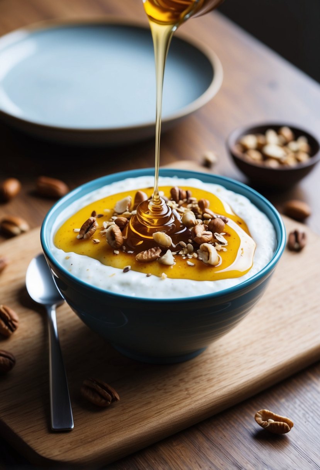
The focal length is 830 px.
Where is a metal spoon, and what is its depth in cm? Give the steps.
Position in the image: (56, 365)
Opposite edges: (38, 256), (65, 429)
Size in pixels = sqrt((65 - 38)^2 + (429 - 256)^2) = 175 px
True size: about 11.6 cm
Depth = focal length * true size / size in pixels = 830 * 11.6 / 175 = 55.0 cm
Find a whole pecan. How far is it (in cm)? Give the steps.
Position in the image: (98, 392)
Opposite edges: (82, 385), (118, 400)
Size in pixels = sqrt((118 - 82)^2 + (400 - 385)^2) = 39 px
True size: about 2.4 cm
Depth = focal length * true size / size in pixels = 830 * 2.4 / 39 = 51.1 cm
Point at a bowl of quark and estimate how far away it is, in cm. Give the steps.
Position in the image: (151, 313)
Opposite edges: (54, 277), (260, 294)
Size in pixels = sqrt((260 - 54)^2 + (294 - 277)^2) = 207 px
True size: about 12.6 cm
Depth = focal length * true size / size in pixels = 830 * 12.6 / 207 = 50.5 cm
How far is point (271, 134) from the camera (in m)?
0.776
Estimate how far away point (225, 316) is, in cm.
50.2
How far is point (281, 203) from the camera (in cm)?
72.9
